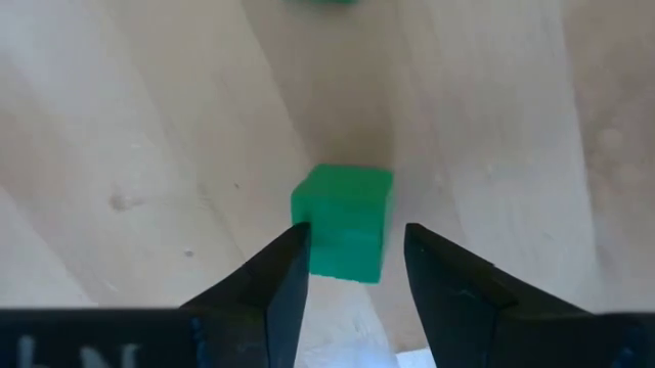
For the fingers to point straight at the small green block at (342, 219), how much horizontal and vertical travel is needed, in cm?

0.5 to the left; 0.7 up

